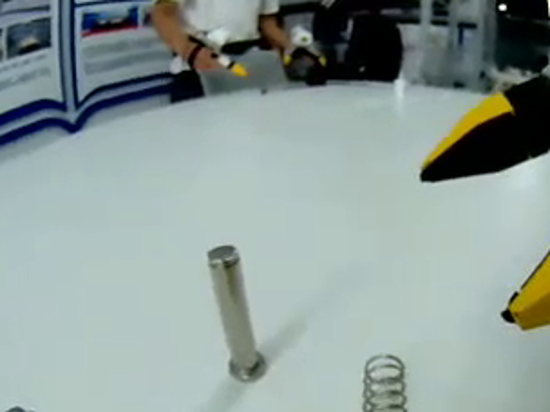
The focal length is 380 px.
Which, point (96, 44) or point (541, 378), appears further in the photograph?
point (96, 44)

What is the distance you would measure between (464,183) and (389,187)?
0.264ft

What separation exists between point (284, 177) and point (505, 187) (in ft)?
0.749

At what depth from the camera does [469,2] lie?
2713mm

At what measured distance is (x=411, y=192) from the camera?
1.100ft

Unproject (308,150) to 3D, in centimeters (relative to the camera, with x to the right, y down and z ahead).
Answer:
(4.1, -7.1, 48.9)

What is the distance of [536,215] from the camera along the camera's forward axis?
275 mm

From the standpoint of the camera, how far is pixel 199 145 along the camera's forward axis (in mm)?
572

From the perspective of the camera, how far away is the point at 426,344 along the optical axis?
6.26 inches

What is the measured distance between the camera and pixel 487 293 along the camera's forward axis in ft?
0.615

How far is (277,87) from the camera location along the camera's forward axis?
1361 millimetres

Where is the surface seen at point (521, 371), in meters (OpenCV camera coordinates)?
(0.107, 0.073, 0.132)

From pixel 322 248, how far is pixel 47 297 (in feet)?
0.653

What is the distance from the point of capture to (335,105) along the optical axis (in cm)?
85.8

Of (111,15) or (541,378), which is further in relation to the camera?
(111,15)

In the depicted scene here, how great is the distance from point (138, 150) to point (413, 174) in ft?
1.410

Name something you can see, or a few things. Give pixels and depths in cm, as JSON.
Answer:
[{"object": "spring", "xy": [386, 407], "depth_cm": 12.8}]

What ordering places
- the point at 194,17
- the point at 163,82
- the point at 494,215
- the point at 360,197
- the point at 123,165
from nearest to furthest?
the point at 494,215 < the point at 360,197 < the point at 123,165 < the point at 194,17 < the point at 163,82
